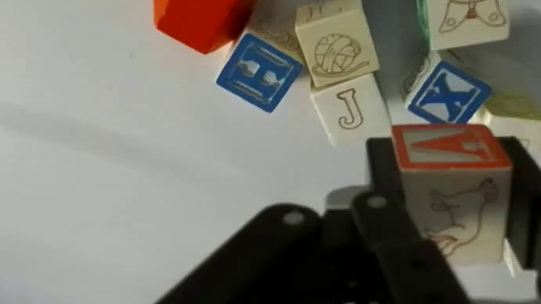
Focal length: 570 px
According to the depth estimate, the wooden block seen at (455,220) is 148 millimetres from the camera.
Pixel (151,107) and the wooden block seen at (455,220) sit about 193 millimetres from each other.
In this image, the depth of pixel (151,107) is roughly 302 millimetres.
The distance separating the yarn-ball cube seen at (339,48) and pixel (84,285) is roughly 228 millimetres.
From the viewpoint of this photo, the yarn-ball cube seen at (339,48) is 246 millimetres away.
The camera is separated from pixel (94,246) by 356 millimetres.
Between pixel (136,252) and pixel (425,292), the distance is 289 millimetres.
